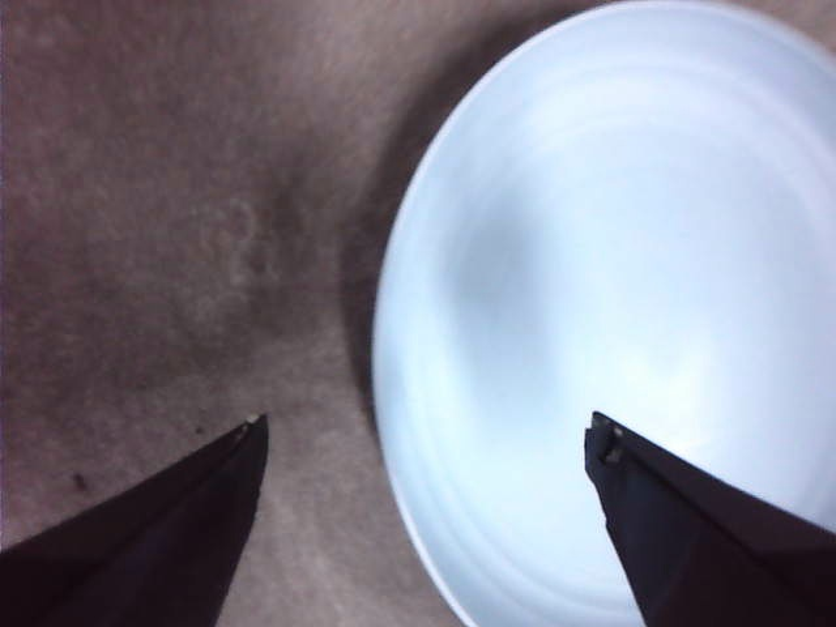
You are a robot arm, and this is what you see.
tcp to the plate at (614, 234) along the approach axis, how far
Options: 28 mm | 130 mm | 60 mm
60 mm
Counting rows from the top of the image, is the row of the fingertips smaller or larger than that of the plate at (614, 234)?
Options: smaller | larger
larger
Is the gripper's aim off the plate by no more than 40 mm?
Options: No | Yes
No
